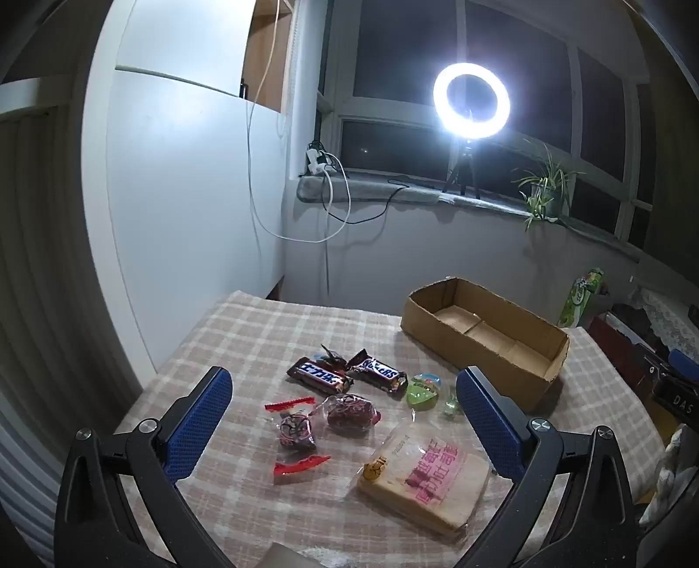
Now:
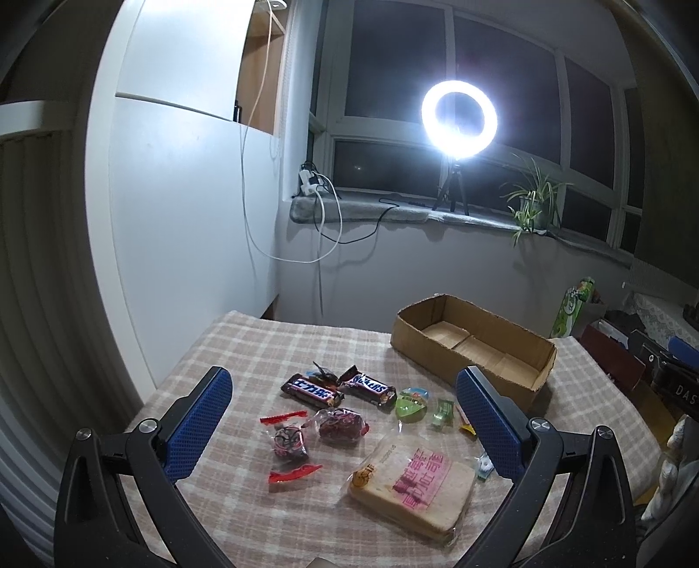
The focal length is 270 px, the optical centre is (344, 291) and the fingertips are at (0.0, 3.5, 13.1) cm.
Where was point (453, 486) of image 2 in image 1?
[467, 479]
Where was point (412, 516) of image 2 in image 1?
[424, 511]
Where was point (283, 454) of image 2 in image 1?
[289, 443]
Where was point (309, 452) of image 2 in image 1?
[316, 441]
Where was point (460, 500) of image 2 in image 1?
[474, 494]
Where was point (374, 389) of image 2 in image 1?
[384, 374]
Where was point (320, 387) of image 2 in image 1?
[329, 371]
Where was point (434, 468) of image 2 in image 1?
[449, 460]
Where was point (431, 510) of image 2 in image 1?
[445, 505]
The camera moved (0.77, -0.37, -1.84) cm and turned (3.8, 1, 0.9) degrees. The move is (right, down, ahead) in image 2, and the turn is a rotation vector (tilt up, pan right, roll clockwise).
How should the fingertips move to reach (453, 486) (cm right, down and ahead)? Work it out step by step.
In image 1: (467, 479)
Lens distortion: too large to triangulate
Depth by eye ≈ 18.3 cm
Right of the camera ≈ 9.9 cm
Down from the camera ≈ 17.8 cm
From the fingertips = (right, down, depth) − fingertips = (9.9, 17.8, 18.3) − (0.0, 3.5, 13.1) = (9.9, 14.3, 5.2) cm
Between the fingers? no
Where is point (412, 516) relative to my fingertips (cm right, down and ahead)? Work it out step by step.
In image 1: (424, 511)
Lens distortion: too large to triangulate
Depth by eye ≈ 16.4 cm
Right of the camera ≈ 5.7 cm
Down from the camera ≈ 19.1 cm
From the fingertips = (right, down, depth) − fingertips = (5.7, 19.1, 16.4) − (0.0, 3.5, 13.1) = (5.7, 15.6, 3.3) cm
Between the fingers? no
